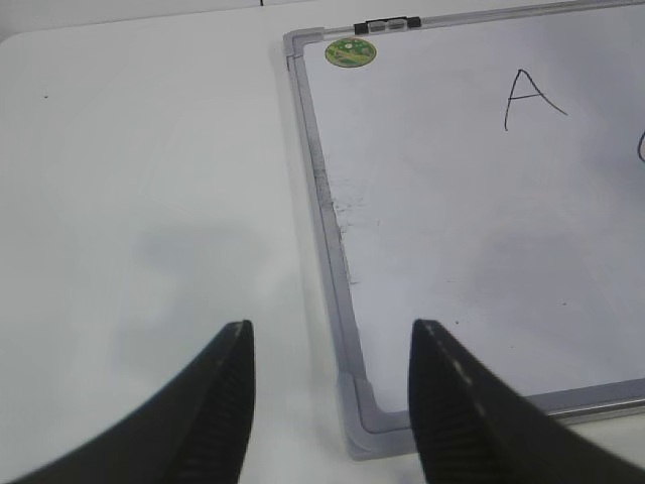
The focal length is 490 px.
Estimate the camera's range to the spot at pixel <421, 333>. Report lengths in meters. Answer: Roughly 0.11 m from the viewpoint.
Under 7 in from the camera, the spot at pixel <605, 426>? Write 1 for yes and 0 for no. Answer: 0
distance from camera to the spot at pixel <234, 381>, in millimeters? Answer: Approximately 97 mm.
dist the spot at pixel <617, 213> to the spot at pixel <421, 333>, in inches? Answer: roughly 14 in
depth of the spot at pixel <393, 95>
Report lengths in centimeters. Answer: I'd say 49 cm.
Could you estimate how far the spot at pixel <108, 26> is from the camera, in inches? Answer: Maybe 24 in.
